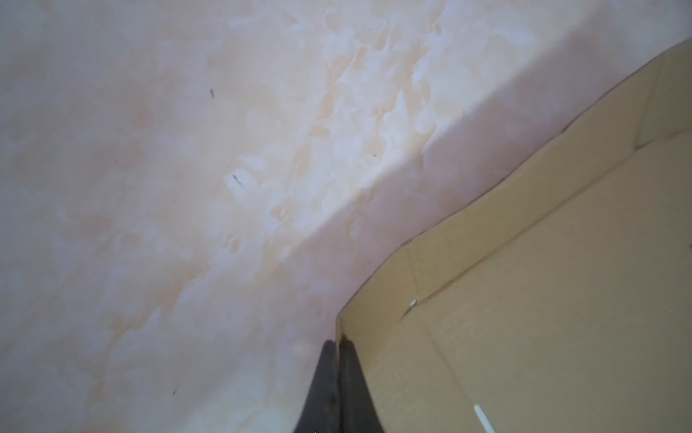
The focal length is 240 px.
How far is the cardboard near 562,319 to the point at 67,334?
Roughly 9.5 in
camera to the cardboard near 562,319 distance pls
Roughly 5.0 in
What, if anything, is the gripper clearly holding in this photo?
Nothing is clearly held.
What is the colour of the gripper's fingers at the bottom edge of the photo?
The gripper's fingers are dark grey to black.
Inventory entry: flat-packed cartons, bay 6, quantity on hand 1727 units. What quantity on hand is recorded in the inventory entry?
1727 units
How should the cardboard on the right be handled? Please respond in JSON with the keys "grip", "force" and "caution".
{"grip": "pinch a free edge", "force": "gentle", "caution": "avoid crushing it or bending it along its creases"}
